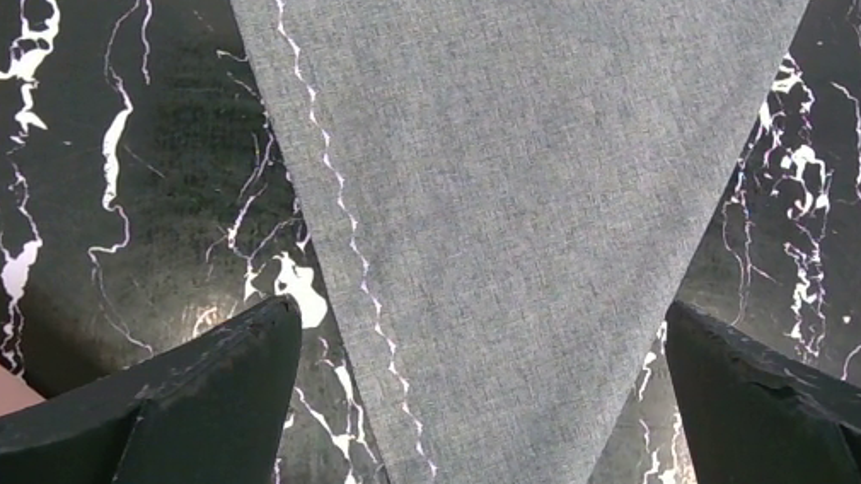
What is the depth gap between the gripper fingertips and the cloth located at (517, 26), along the approach direction only? Answer: About 23.7 centimetres.
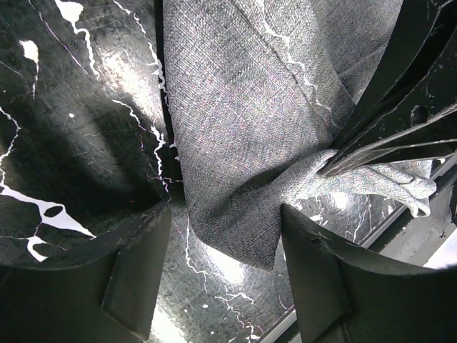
What is the depth gap between the gripper fingertips and the cloth located at (268, 76), along the approach direction only? Answer: About 5.6 centimetres.
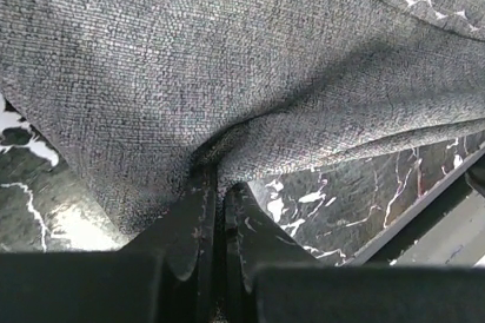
What is the depth gap between the gripper fingertips and the cloth located at (258, 4), along the approach direction only? Answer: About 3.1 centimetres.
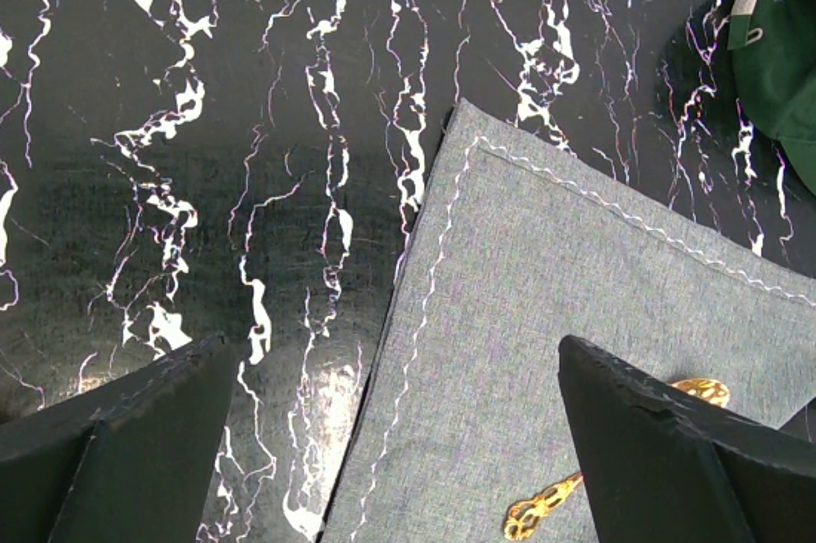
What is the depth gap between the gripper fingertips and the cloth located at (534, 251), along the approach direction only? Answer: About 21.0 centimetres.
